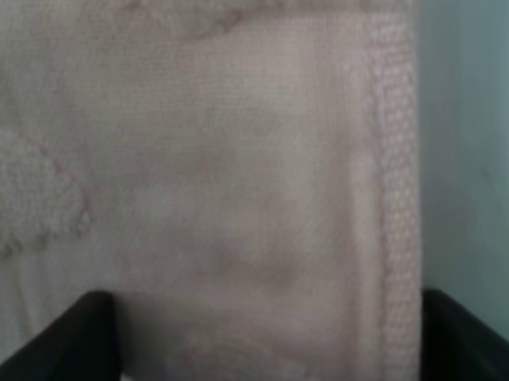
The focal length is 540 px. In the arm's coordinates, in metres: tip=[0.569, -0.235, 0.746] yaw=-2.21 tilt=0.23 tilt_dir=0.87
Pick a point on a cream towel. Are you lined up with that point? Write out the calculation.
Cream towel: pixel (212, 107)
Going straight down, the gripper lands at: (257, 304)
Gap right in the image ≈ -0.009 m
Gap up in the image ≈ 0.046 m
Image right, in the arm's axes = (cos(yaw), sin(yaw)) = (cos(-2.21), sin(-2.21)) = (-0.597, -0.803)
Image up, in the arm's axes = (-sin(yaw), cos(yaw)) = (0.803, -0.597)
Move = gap right × image right + gap up × image up = -0.009 × (-0.597, -0.803) + 0.046 × (0.803, -0.597) = (0.042, -0.020) m
Target = tip + move = (0.569, -0.235) + (0.042, -0.020) = (0.611, -0.255) m
Length of the move = √(0.042² + (-0.020)²) = 0.047 m
Lined up (within 0.02 m)? 0.047 ≥ 0.02, so no
